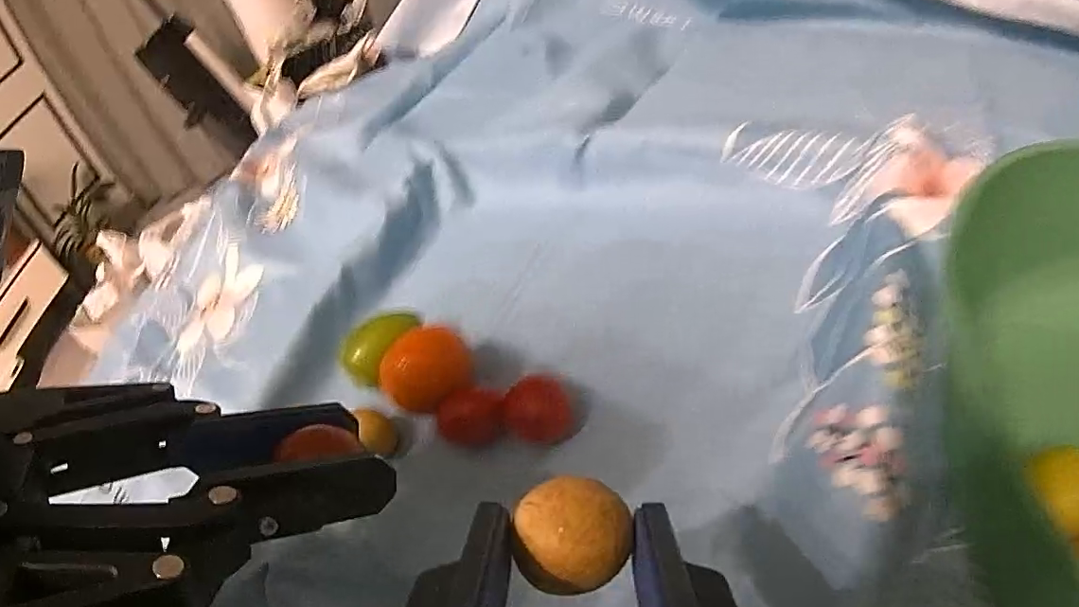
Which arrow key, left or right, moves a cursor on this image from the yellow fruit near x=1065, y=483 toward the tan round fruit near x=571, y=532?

left

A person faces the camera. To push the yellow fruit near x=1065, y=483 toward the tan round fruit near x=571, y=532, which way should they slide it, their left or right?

right

